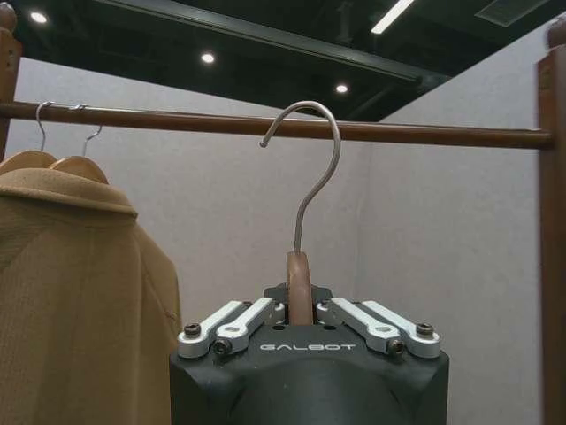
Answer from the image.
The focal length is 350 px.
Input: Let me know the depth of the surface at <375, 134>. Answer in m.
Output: 0.421 m
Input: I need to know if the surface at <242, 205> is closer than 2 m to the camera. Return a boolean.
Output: True
